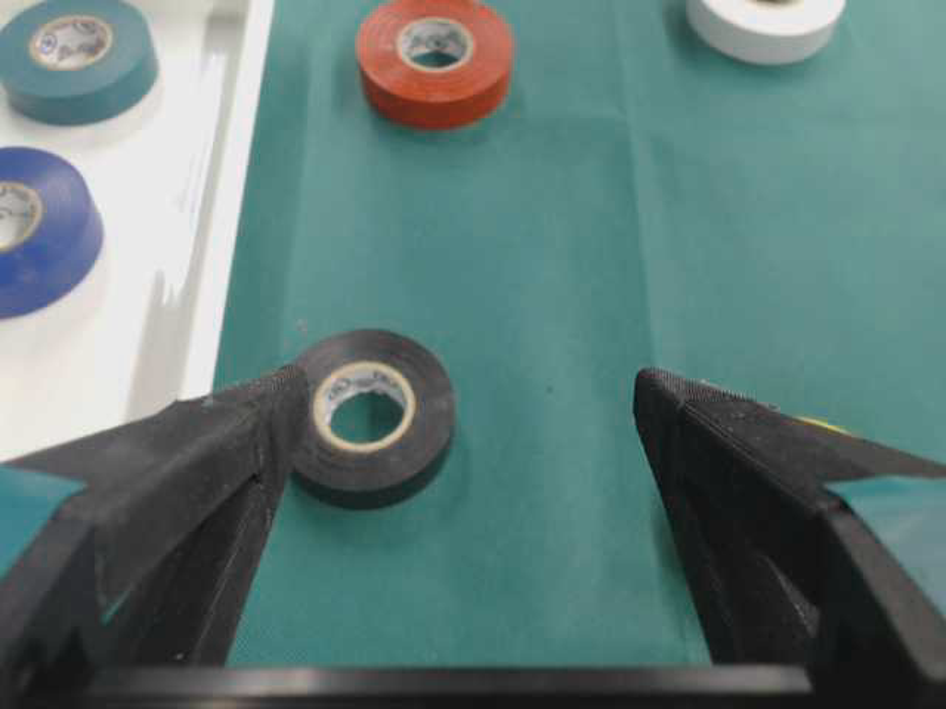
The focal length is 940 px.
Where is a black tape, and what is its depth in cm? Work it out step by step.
Pixel: (356, 476)
Endpoints: (375, 331), (375, 507)
Apparent size = 507 - 331 = 176 px
True size: about 6.7 cm
Distance from the camera = focal length * true size / apparent size = 940 * 6.7 / 176 = 35.8 cm
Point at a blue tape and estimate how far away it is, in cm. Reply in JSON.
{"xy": [50, 222], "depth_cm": 37.6}
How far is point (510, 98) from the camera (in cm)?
44.8
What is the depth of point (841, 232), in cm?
41.1
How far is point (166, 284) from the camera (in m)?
0.39
